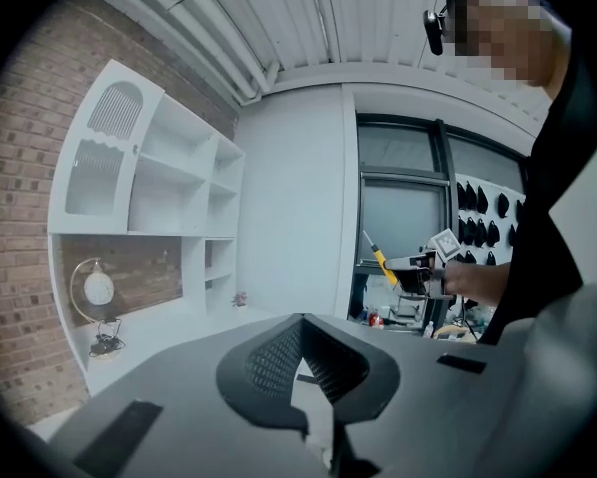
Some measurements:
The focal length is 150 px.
Say the depth of the screwdriver at column 380, row 257.
a. 654 mm
b. 201 mm
c. 362 mm
c
Please compare the point at column 263, row 184 and the point at column 257, row 337 and say which is nearer to the camera.
a. the point at column 263, row 184
b. the point at column 257, row 337
b
Give me the range from the camera to the point at column 283, row 260.
a. 283 mm
b. 574 mm
c. 2365 mm
d. 1165 mm
d
